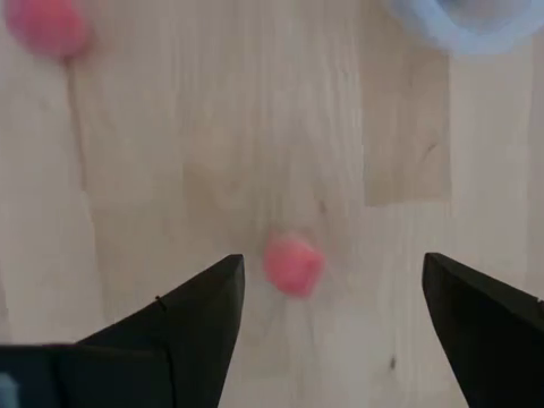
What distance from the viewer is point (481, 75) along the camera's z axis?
0.187m

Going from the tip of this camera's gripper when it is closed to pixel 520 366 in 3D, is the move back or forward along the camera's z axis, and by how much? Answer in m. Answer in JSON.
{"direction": "back", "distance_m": 0.046}

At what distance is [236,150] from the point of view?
18.9 centimetres

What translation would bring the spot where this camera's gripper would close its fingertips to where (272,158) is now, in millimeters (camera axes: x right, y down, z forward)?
(-17, -43, 82)

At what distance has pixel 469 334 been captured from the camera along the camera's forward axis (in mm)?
77

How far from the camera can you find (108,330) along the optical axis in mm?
65

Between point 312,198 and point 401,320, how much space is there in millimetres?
88

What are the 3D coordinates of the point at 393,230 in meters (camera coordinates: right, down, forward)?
(0.067, 0.015, 0.197)

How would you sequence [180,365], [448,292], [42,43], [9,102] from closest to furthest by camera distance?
1. [180,365]
2. [448,292]
3. [42,43]
4. [9,102]

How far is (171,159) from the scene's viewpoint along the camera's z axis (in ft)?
0.617

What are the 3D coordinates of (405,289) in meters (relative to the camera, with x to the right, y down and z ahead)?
(0.075, 0.048, 0.202)

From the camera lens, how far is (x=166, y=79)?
0.600ft

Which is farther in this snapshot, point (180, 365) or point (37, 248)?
point (37, 248)

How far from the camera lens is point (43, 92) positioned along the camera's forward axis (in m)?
0.182

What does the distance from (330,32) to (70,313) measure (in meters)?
0.197

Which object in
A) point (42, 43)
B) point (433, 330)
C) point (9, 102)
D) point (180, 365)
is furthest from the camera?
point (433, 330)

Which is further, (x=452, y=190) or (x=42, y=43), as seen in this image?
(x=452, y=190)

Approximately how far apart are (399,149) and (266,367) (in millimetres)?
141

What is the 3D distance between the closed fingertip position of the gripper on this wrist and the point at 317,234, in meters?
0.088

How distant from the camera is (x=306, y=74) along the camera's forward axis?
0.184 metres

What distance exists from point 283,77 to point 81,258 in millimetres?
138

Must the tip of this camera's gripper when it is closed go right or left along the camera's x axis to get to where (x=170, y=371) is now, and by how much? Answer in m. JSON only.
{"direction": "left", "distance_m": 0.035}

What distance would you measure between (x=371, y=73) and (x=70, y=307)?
19.7cm

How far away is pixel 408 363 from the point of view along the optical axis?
20.7cm

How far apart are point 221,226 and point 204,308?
0.120 meters

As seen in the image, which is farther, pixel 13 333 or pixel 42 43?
pixel 13 333

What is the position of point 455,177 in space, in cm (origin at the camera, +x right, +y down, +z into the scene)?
(10.0, -1.5, 19.4)
